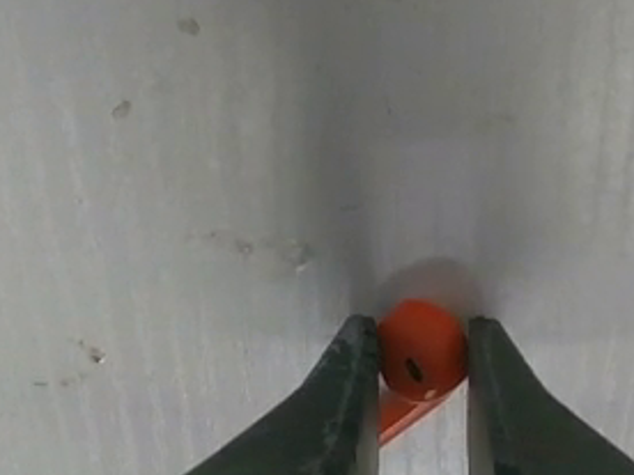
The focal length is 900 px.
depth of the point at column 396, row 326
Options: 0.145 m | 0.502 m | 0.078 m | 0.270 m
0.145 m
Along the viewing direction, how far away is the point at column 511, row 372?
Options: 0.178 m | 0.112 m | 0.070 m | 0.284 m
0.112 m
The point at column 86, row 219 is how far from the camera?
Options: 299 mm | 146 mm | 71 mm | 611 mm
146 mm
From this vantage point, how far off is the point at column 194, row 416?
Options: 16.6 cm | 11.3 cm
16.6 cm
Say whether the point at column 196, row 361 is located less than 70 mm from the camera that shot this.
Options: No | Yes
No
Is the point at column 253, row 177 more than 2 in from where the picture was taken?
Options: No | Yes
Yes
